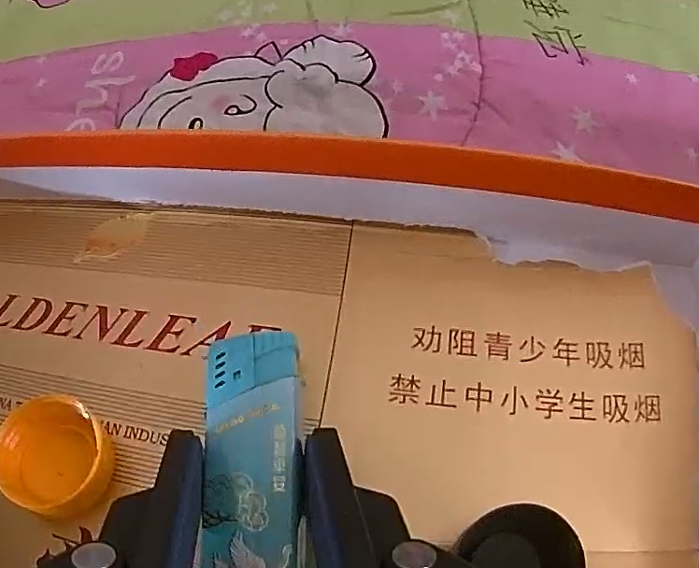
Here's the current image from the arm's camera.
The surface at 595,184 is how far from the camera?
roughly 139mm
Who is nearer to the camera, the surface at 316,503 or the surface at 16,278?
the surface at 316,503
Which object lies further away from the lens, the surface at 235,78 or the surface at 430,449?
the surface at 235,78
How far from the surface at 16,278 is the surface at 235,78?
roughly 109mm
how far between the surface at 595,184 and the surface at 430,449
roughly 79mm
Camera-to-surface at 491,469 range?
roughly 128mm
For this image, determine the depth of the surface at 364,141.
roughly 141mm
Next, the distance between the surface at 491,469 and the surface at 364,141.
roughly 85mm
